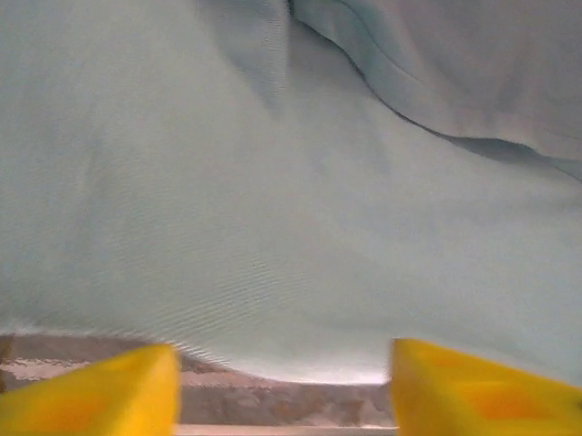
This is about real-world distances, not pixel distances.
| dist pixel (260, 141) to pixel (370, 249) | 4.2 in |
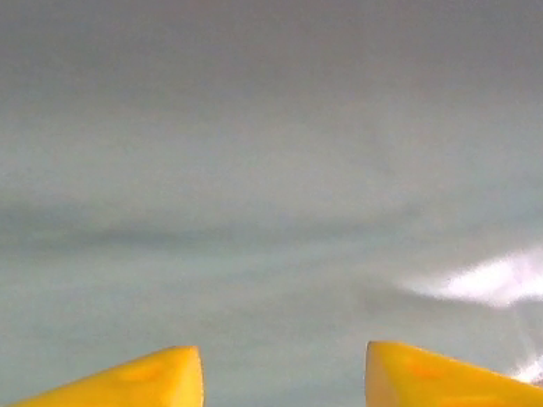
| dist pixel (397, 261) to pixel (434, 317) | 1.1 in |
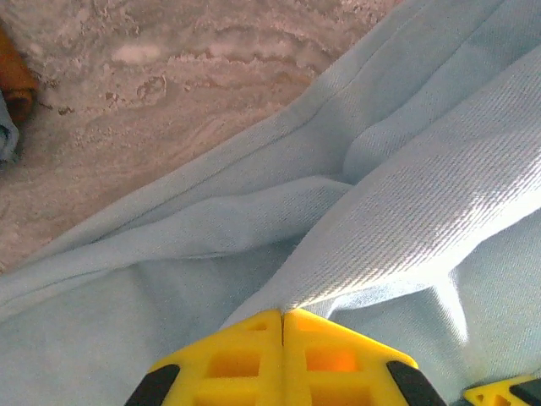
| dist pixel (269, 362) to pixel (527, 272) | 7.9 in |
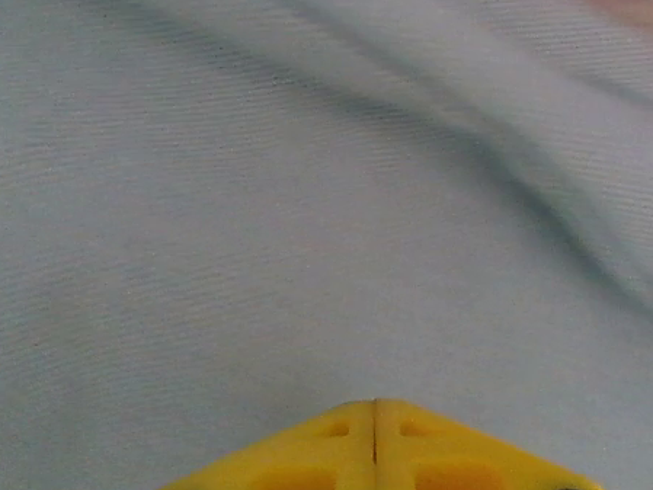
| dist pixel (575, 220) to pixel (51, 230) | 4.7 in |
